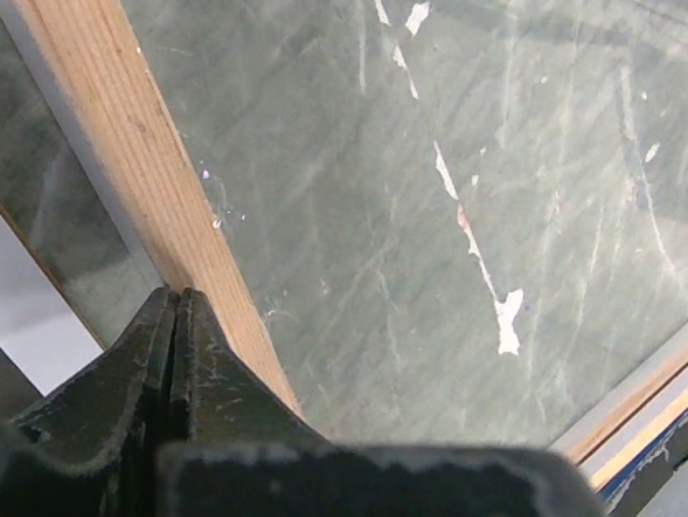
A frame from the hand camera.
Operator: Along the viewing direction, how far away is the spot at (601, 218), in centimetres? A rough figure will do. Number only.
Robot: 28
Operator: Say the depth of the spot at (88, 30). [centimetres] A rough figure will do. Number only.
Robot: 12
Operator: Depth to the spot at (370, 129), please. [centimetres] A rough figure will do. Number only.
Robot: 19
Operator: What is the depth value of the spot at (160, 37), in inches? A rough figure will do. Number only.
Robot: 5
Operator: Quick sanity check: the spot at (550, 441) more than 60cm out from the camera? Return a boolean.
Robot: false
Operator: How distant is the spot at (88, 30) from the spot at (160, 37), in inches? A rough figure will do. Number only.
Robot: 1
